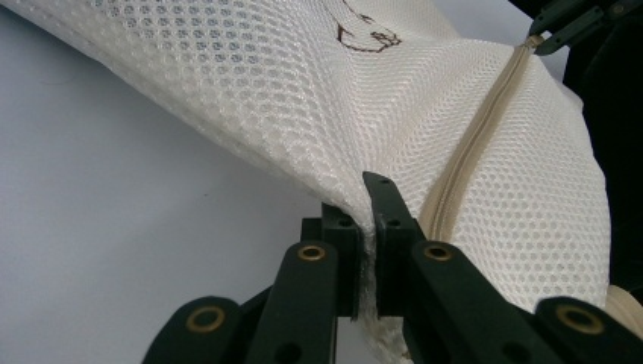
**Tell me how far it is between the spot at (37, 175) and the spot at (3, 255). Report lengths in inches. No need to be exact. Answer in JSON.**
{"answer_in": 1}

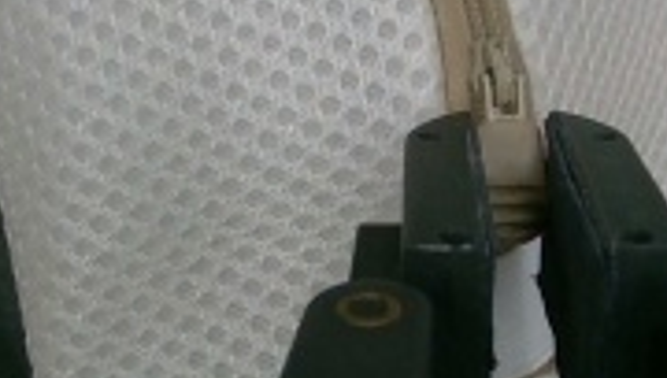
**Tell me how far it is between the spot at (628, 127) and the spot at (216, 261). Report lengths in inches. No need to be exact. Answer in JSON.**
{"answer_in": 3}

